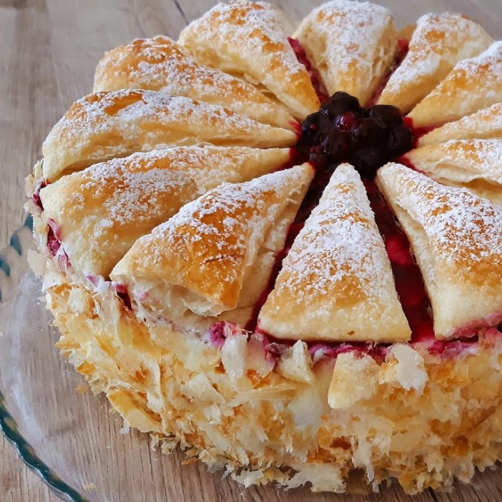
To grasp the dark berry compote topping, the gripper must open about 4 cm.
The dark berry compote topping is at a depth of 47 cm.
